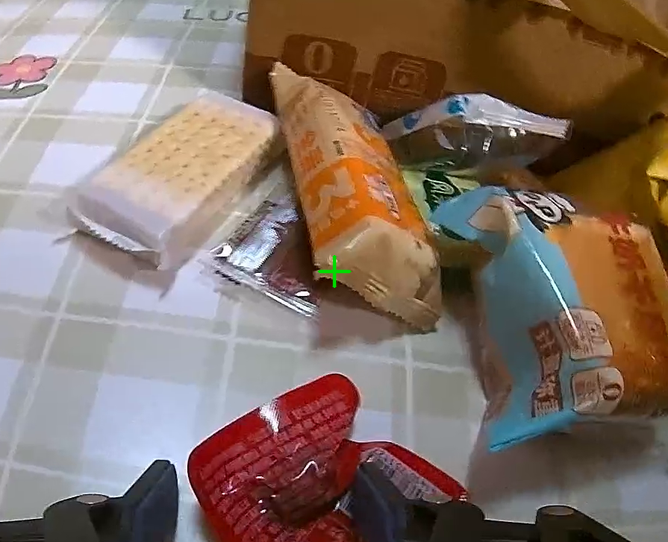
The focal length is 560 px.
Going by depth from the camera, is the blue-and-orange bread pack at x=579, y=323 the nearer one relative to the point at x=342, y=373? yes
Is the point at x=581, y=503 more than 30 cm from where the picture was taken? no
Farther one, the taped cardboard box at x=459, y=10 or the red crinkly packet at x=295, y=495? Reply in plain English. Comparing the red crinkly packet at x=295, y=495 and the taped cardboard box at x=459, y=10, the more distant object is the taped cardboard box.
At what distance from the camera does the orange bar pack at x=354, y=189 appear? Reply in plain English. The z-distance from the camera to the orange bar pack at x=354, y=189 is 19.7 cm.
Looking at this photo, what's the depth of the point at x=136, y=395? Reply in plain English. Measured from the camera, the point at x=136, y=395 is 17.4 cm away.
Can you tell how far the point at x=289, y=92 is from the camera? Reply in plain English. The photo places the point at x=289, y=92 at a depth of 24.7 cm.
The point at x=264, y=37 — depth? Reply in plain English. The point at x=264, y=37 appears at a camera distance of 25.0 cm.
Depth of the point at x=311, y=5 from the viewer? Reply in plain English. The camera sees the point at x=311, y=5 at a depth of 23.5 cm.
